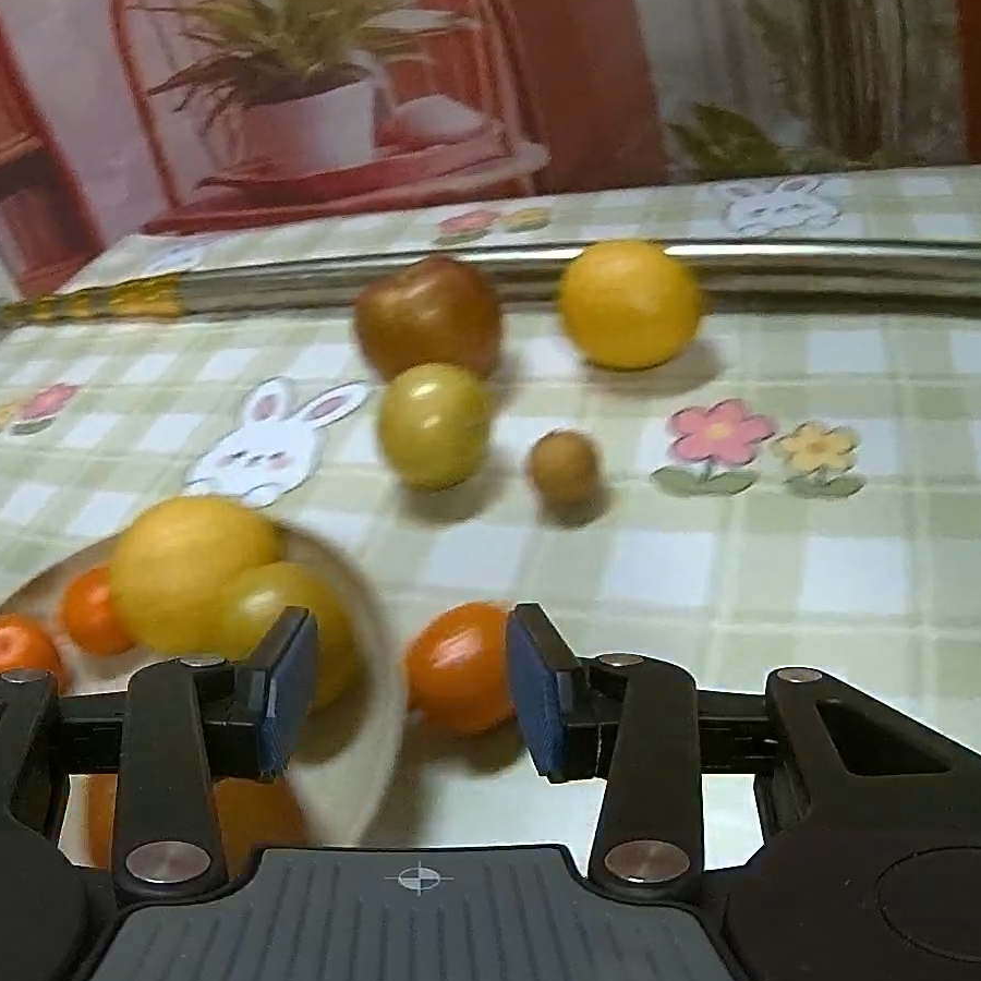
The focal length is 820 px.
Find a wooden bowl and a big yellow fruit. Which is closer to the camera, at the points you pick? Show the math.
Wooden bowl: pixel (340, 770), depth ≈ 22.5 cm
Big yellow fruit: pixel (625, 298), depth ≈ 31.9 cm
Depths: 22.5 < 31.9
Closer: wooden bowl
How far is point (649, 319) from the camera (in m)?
0.32
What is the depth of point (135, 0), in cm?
71.2
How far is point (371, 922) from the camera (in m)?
0.05
